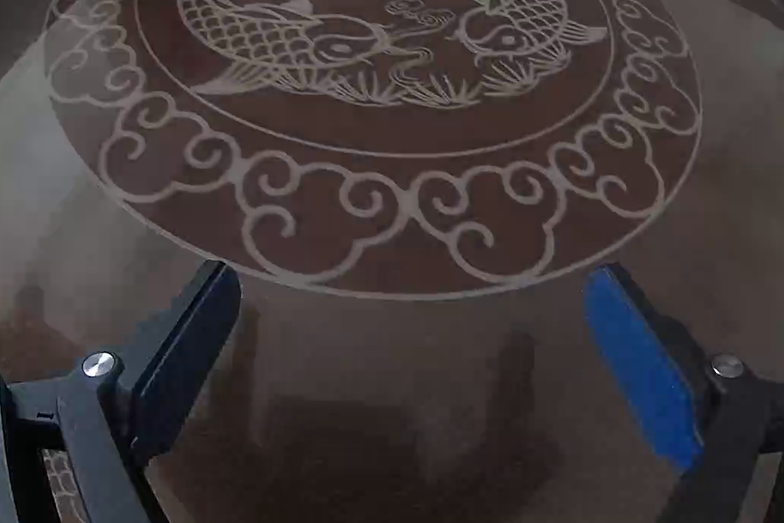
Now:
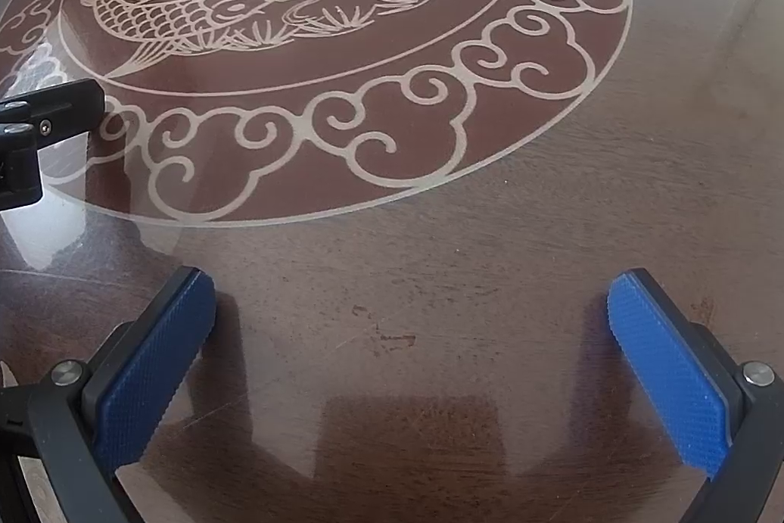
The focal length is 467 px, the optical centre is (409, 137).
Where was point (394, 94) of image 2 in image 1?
[496, 186]
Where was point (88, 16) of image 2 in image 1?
[171, 8]
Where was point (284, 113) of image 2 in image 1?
[391, 185]
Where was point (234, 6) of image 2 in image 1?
[338, 45]
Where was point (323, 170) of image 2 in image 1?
[425, 251]
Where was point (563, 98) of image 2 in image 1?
[636, 216]
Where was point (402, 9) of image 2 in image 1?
[506, 94]
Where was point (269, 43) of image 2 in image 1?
[375, 100]
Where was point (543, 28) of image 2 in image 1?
[627, 141]
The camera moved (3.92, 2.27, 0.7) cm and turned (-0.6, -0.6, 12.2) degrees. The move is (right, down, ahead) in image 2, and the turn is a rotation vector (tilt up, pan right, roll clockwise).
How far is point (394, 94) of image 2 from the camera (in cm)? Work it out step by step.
Same point in image 1: (496, 186)
Lens distortion: small
With the camera's turn undone = (496, 186) rotated by (0.6, 0.6, -12.2) degrees = (509, 161)
Parallax in x = 509 - 394 = 115 px
Pixels from centre = 509 - 409 = 100 px
Depth = (focal length × move right - pixels from centre × move ahead) / parallax = (467 × 3.92 - 100 × 0.7) / 115 = (1830.64 - 70) / 115 = 1760.64 / 115 = 15.3 cm
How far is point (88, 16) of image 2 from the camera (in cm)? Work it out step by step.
Same point in image 1: (171, 8)
Lens distortion: too large to triangulate
Depth ≈ 18.6 cm
